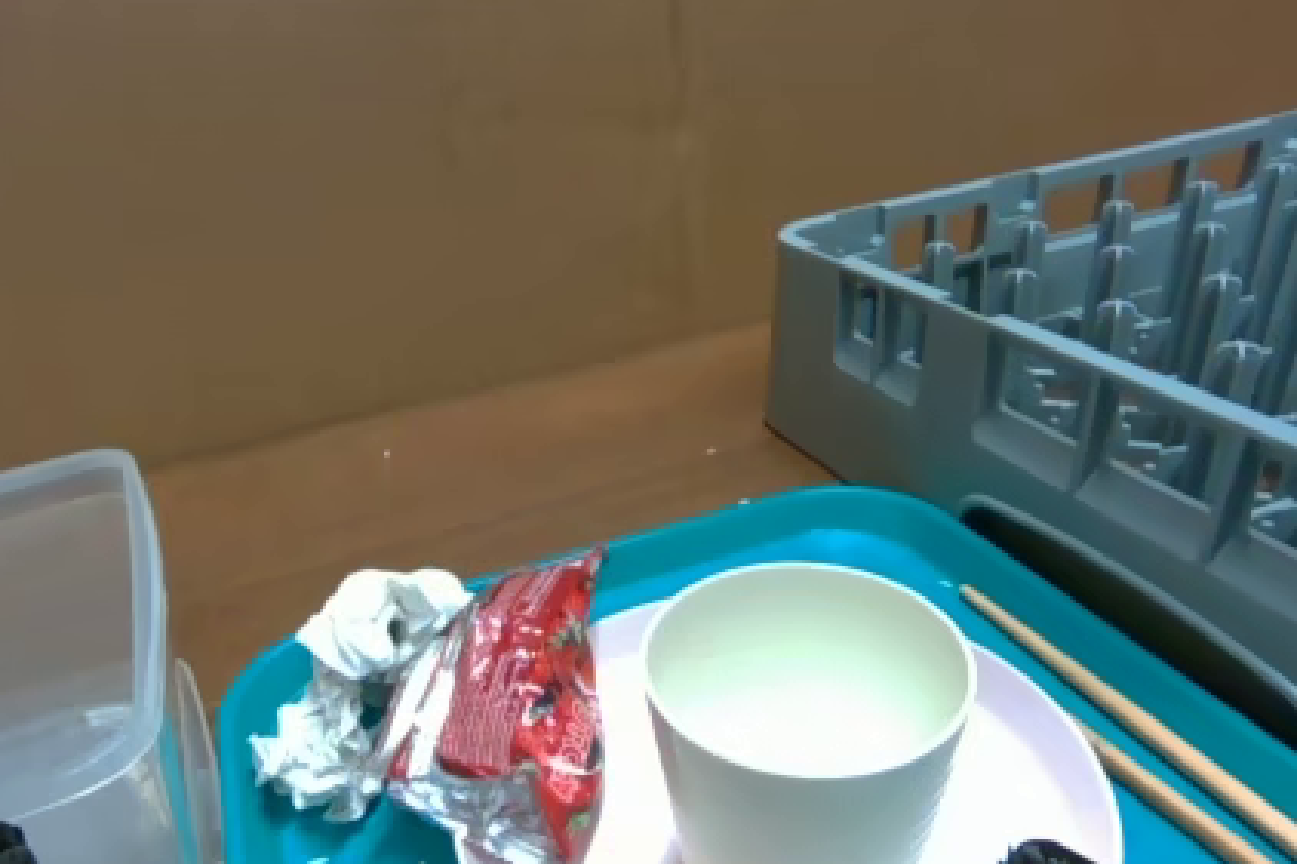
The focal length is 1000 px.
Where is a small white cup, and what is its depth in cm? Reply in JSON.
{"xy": [806, 659], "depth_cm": 25.8}
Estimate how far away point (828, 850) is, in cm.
21.7
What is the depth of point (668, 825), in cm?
30.5
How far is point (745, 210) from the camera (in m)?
0.646
